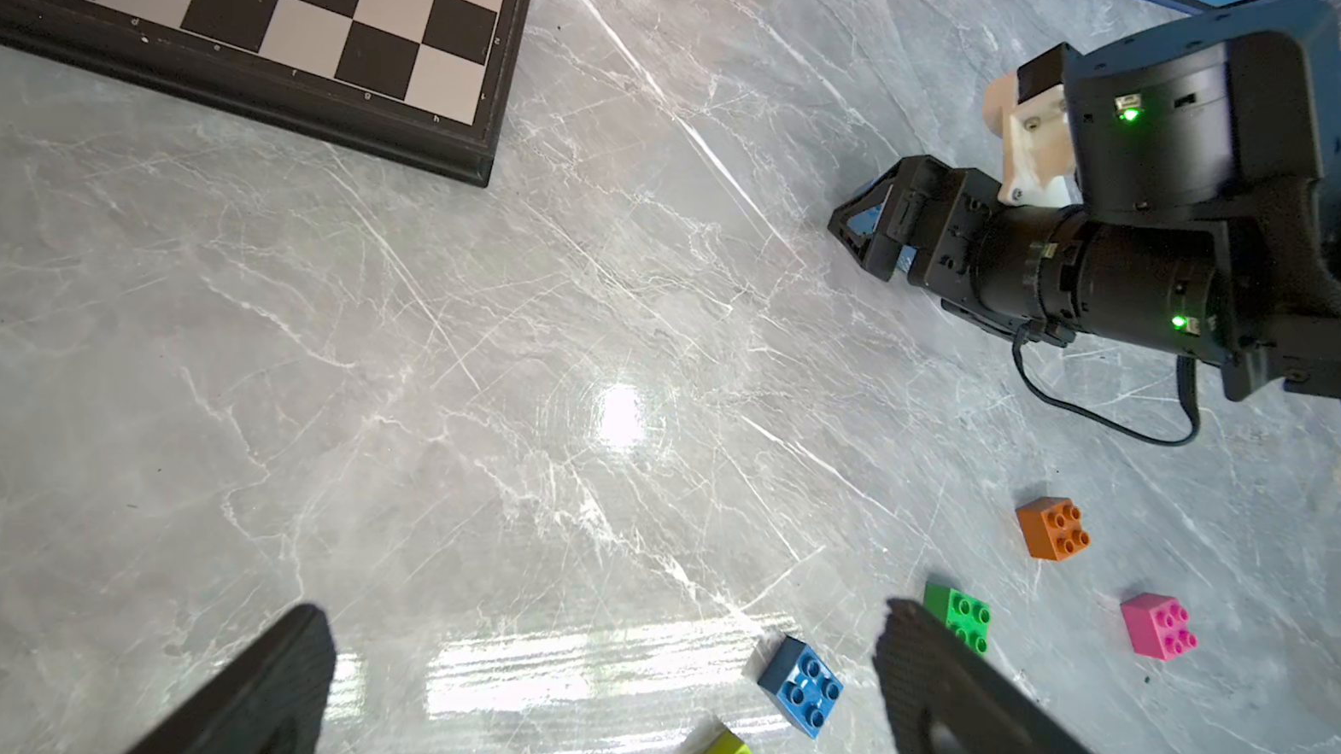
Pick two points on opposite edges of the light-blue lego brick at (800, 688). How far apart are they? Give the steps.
True span: about 3.3 cm
Edge pixels: (783, 712), (822, 660)
Span in pixels = sqrt((822 - 783)^2 + (712 - 660)^2) = 65 px
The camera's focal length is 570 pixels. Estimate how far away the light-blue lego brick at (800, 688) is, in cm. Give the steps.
Distance from the camera = focal length * true span / span in pixels = 570 * 3.3 / 65 = 28.9 cm
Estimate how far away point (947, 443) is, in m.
0.41
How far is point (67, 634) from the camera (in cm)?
24.4
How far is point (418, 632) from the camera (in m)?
0.28
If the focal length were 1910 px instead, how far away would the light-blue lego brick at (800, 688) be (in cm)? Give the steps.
Distance from the camera = focal length * true span / span in pixels = 1910 * 3.3 / 65 = 97.0 cm
